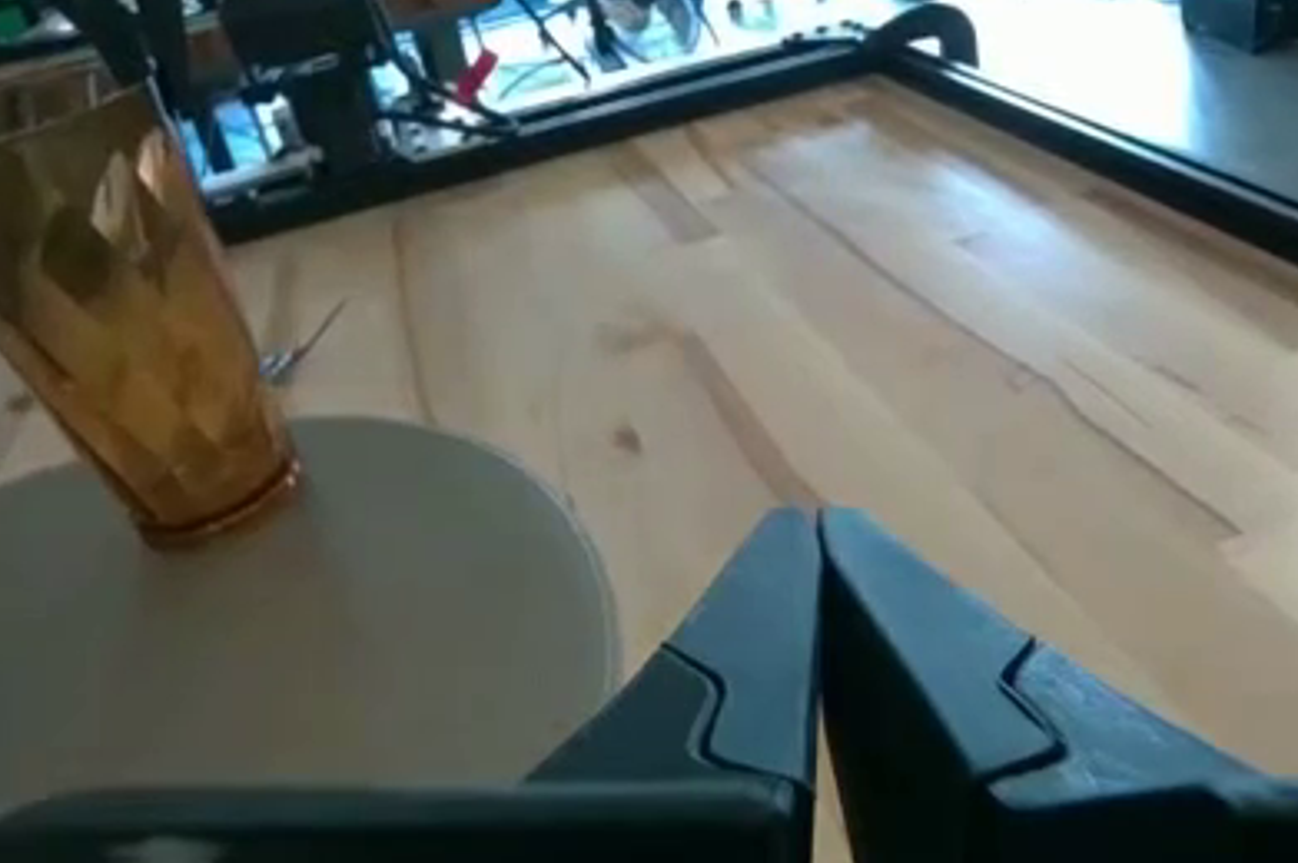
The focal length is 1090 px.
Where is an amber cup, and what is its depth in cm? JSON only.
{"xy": [31, 177], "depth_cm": 31.0}
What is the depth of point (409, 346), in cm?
51.5
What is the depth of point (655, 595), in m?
0.330
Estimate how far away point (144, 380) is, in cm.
35.2
